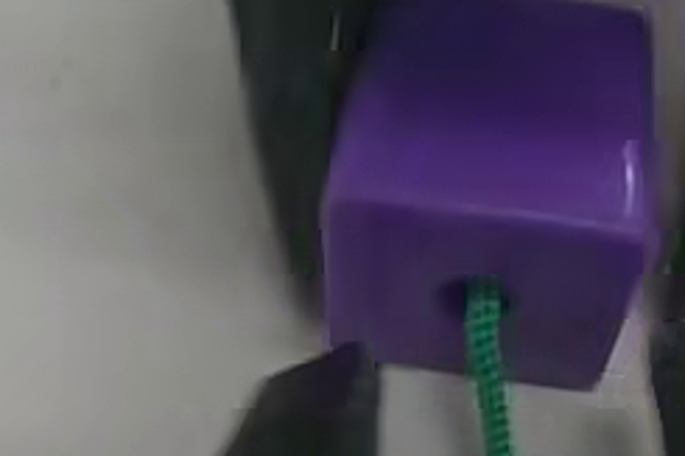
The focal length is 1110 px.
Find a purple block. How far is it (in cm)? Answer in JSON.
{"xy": [496, 216], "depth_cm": 9.4}
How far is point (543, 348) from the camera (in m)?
0.107
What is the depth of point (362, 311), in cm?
10.5
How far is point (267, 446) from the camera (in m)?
0.078
